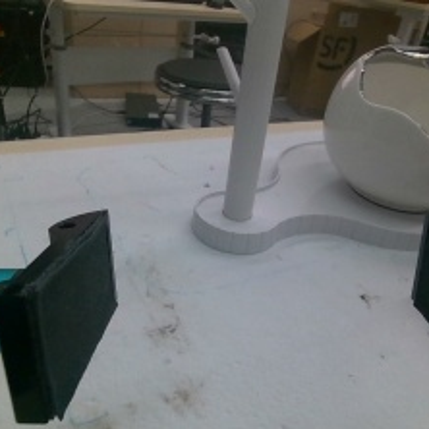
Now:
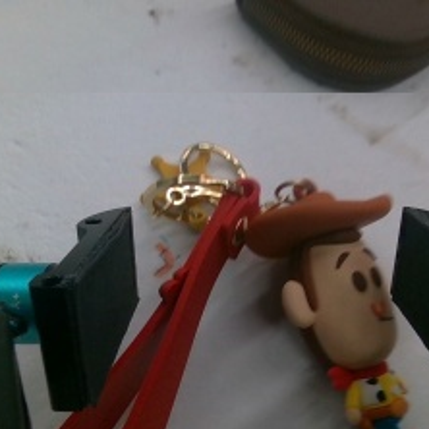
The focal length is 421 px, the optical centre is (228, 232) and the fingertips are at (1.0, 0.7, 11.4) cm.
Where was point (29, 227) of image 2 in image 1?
out of view
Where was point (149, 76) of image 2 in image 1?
[376, 359]
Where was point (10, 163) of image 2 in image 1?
out of view
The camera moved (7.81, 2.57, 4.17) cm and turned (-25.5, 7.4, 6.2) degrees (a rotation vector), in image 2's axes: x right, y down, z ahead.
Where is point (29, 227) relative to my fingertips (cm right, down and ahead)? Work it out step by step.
Same point in image 1: out of view, so can't triangulate
Estimated depth ≈ 13.0 cm
Right of the camera = (x − centre x) × depth / focal length = (29 − 228) × 13.0 / 421 = -6.1 cm
Down from the camera = (y − centre y) × depth / focal length = (227 − 232) × 13.0 / 421 = -0.2 cm
From the fingertips = (right, down, depth) − fingertips = (-6.1, -0.2, 13.0) − (1.0, 0.7, 11.4) = (-7.1, -0.9, 1.6) cm
Between the fingers? no
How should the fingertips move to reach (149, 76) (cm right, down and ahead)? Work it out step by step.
Same point in image 1: (376, 359)
Lens distortion: small
Without the rotation = (376, 359) rotated by (25.5, -7.4, -6.2) degrees = (316, 154)
Disparity in x = 316 − 149 = 167 px
Pixels from centre = 316 − 228 = 88 px
Depth = (focal length × move right − pixels from centre × move ahead) / disparity = (421 × 7.81 − 88 × 4.17) / 167 = (3288.01 − 366.96) / 167 = 2921.05 / 167 = 17.5 cm
Right of the camera = (x − centre x) × depth / focal length = (149 − 228) × 17.5 / 421 = -3.3 cm
Down from the camera = (y − centre y) × depth / focal length = (76 − 232) × 17.5 / 421 = -6.5 cm
From the fingertips = (right, down, depth) − fingertips = (-3.3, -6.5, 17.5) − (1.0, 0.7, 11.4) = (-4.3, -7.2, 6.1) cm
Between the fingers? no
